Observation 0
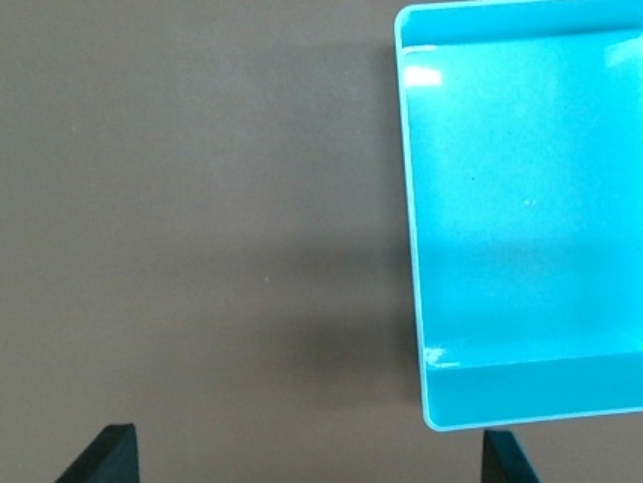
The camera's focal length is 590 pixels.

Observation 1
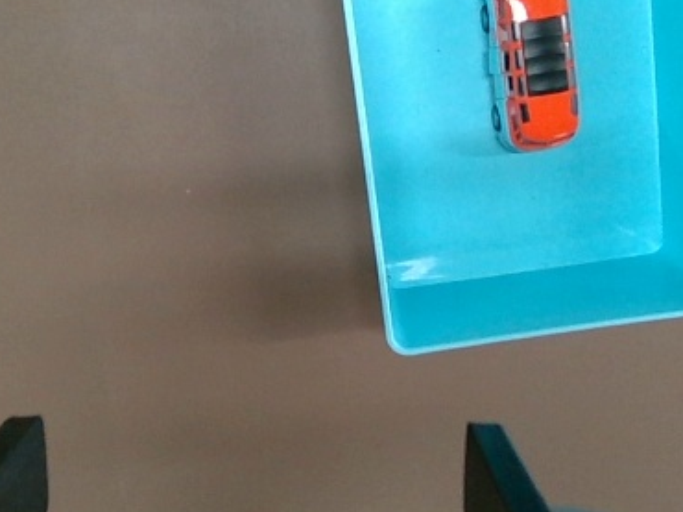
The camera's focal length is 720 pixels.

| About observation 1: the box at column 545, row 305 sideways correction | 7.2 inches right. |
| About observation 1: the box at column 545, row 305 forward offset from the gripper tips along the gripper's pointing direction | 13.2 inches. |
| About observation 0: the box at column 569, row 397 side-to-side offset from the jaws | 7.6 inches right. |
